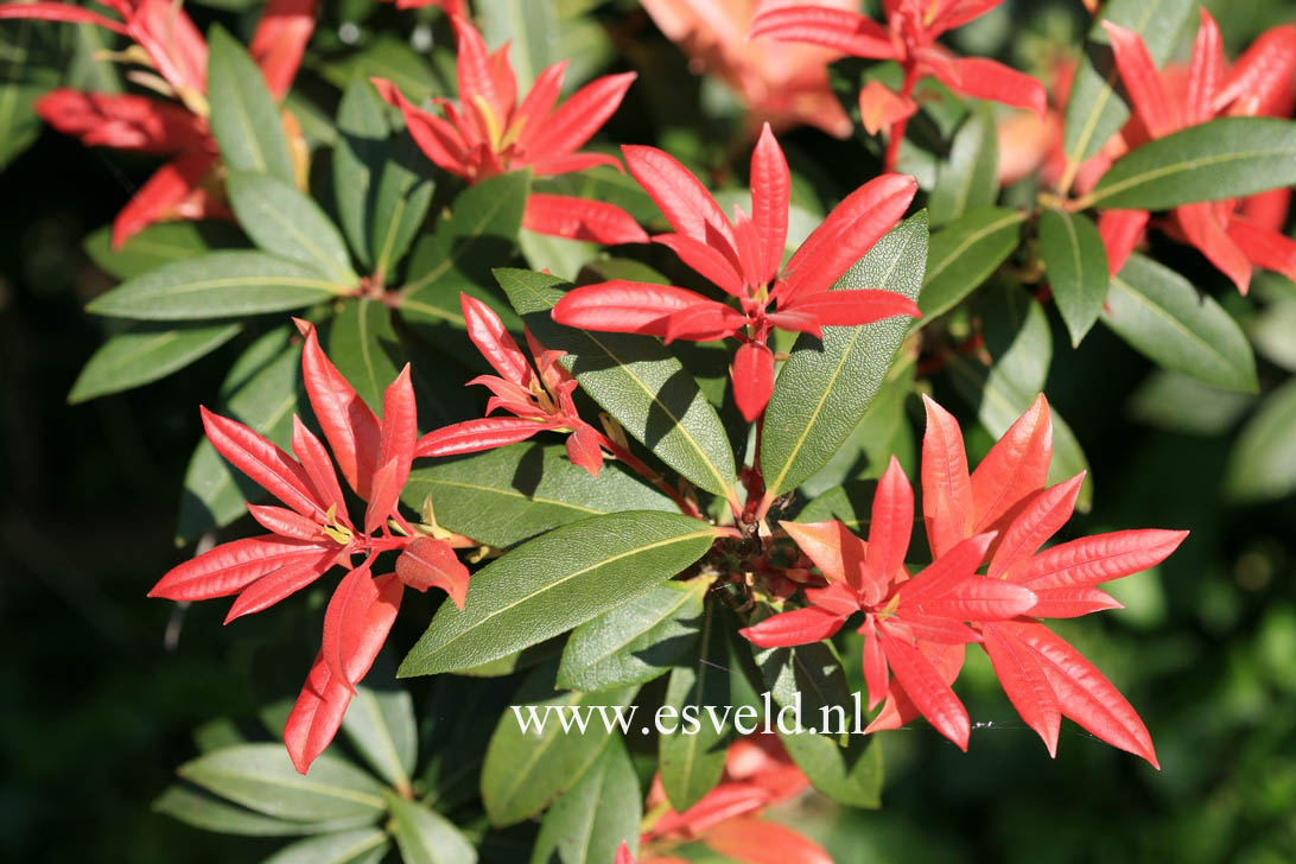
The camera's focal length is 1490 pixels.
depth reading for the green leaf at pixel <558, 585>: 39.9cm
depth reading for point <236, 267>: 48.8cm
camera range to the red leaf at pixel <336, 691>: 40.0cm
